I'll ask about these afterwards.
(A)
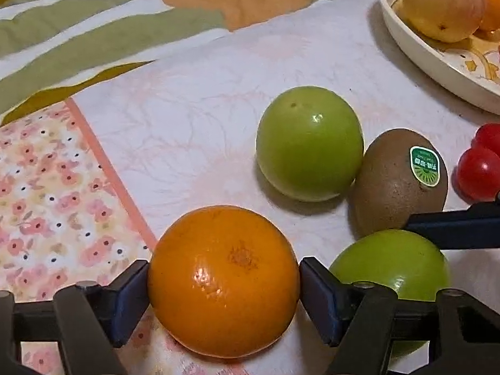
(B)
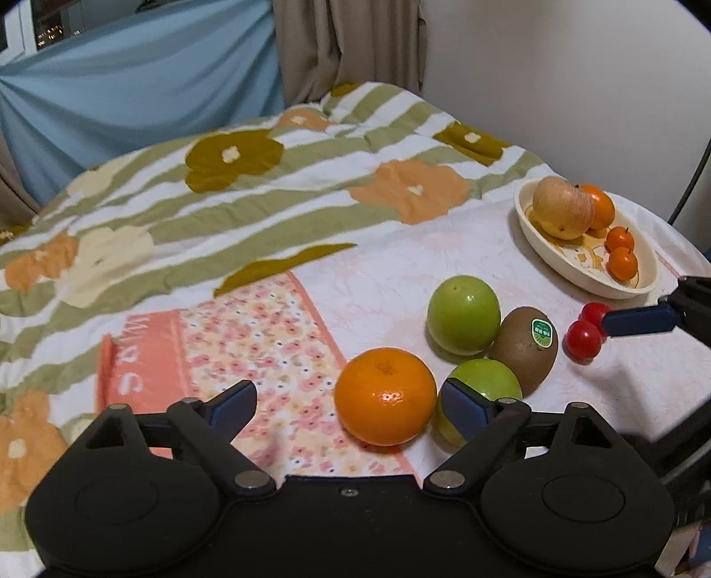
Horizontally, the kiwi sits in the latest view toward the right.
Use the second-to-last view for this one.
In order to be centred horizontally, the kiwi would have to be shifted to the left.
